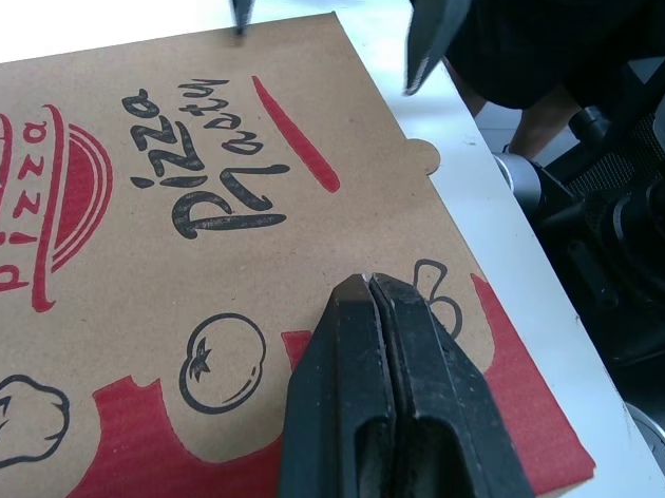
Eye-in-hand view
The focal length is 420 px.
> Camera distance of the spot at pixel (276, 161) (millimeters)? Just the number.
132
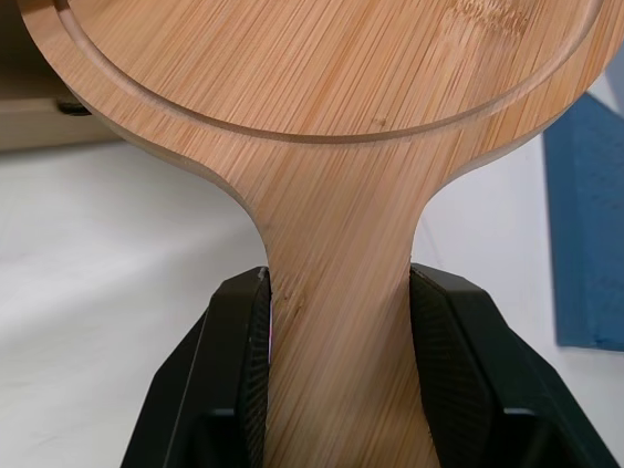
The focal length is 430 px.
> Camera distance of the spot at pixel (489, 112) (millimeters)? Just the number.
113
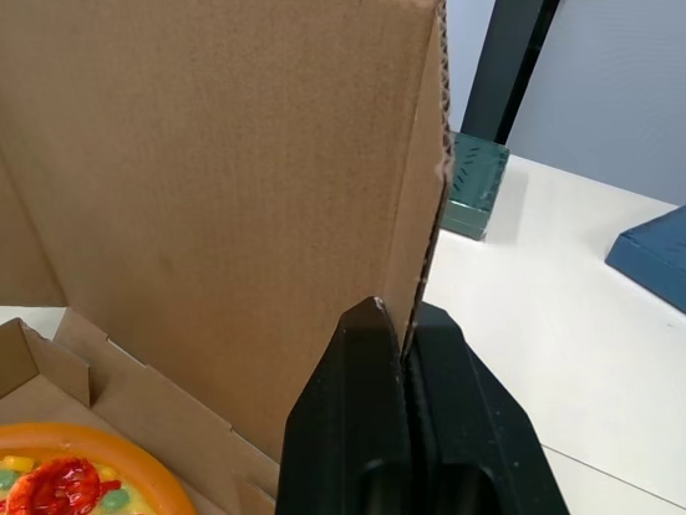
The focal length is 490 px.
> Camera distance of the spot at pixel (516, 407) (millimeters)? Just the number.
66
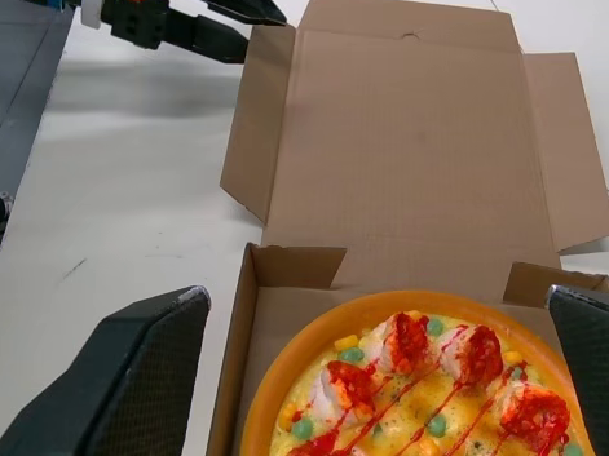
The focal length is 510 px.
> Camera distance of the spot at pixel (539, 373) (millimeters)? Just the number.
248
